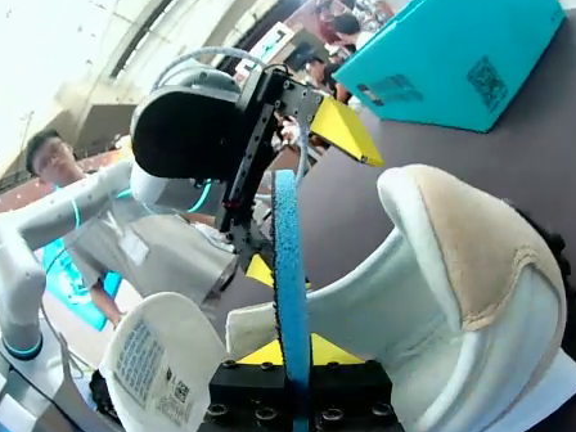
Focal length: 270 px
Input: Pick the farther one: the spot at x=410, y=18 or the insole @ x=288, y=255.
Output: spot at x=410, y=18
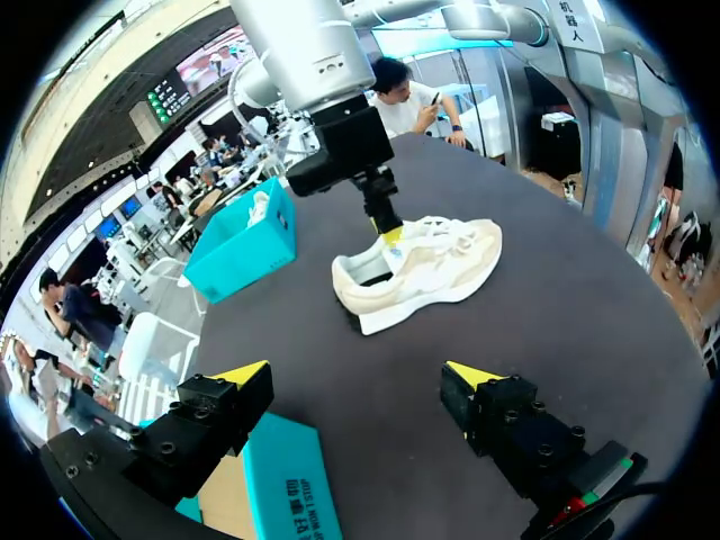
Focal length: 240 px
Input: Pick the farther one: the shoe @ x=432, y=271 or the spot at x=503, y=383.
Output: shoe @ x=432, y=271
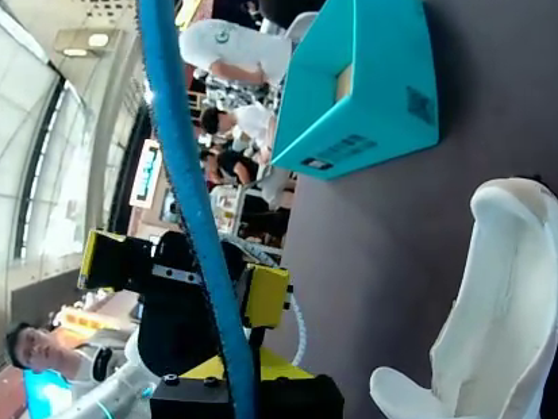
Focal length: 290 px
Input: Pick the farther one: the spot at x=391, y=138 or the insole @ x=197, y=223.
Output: spot at x=391, y=138
